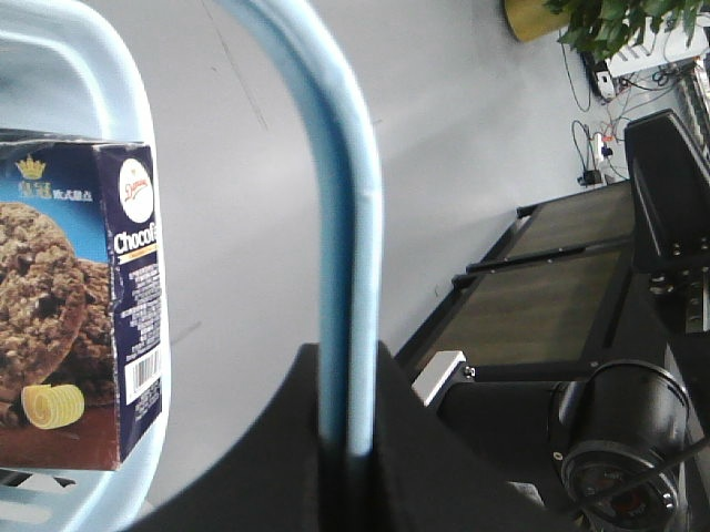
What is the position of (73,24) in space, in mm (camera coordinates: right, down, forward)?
(-107, -87, 221)

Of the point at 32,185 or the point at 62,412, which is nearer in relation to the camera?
the point at 32,185

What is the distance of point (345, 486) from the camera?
0.082 metres

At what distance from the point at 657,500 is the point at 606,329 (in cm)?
103.6

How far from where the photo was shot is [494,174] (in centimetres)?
248.2

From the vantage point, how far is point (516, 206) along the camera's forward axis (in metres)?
2.581

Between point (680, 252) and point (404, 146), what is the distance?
5.627 feet

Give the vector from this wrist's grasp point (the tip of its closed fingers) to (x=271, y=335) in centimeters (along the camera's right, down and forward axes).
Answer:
(-17.0, 19.7, 120.4)

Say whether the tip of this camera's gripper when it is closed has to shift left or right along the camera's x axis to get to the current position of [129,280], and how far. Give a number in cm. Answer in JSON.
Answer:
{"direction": "left", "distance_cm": 7.6}

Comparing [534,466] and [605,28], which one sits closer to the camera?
[534,466]

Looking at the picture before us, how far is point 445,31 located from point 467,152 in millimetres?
554

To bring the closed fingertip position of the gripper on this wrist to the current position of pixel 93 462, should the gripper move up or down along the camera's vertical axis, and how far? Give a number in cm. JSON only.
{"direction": "down", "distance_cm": 6.1}

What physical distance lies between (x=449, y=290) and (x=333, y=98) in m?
1.953

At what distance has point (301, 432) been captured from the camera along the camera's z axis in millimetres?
81

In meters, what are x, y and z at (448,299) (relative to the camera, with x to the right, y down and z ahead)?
(0.376, 0.205, 1.920)

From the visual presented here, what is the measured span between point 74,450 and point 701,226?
30.5 centimetres

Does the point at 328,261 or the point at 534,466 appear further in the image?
the point at 534,466

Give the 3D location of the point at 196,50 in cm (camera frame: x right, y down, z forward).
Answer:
(-35.1, -46.6, 134.3)

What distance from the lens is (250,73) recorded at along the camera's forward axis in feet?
4.802

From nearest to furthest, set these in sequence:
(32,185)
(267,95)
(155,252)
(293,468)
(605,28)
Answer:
1. (293,468)
2. (32,185)
3. (155,252)
4. (267,95)
5. (605,28)

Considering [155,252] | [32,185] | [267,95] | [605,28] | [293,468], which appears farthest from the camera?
[605,28]

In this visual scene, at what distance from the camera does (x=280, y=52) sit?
79mm

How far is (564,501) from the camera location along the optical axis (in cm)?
33.8

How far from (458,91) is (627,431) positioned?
2.220 m

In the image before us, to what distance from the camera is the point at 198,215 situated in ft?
4.077

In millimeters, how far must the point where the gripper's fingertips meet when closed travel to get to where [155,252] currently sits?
123

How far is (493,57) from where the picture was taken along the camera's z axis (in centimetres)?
275.3
